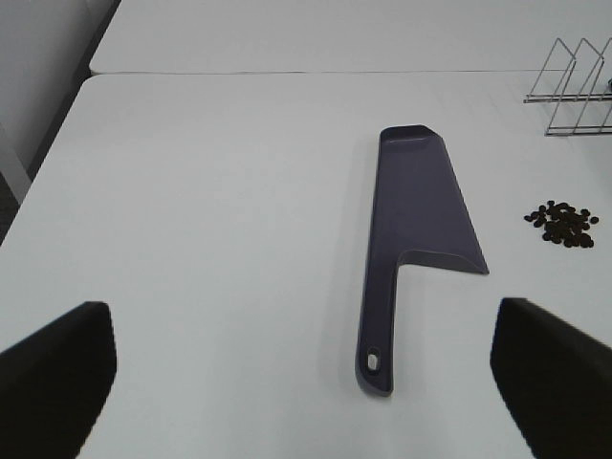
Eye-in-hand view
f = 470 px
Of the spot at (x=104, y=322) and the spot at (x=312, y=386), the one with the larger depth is the spot at (x=312, y=386).
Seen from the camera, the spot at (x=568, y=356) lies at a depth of 3.6 inches.
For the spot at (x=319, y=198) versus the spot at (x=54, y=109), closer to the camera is the spot at (x=319, y=198).
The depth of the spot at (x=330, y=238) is 18.3 inches.
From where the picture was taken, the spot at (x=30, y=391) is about 3.4 inches away.
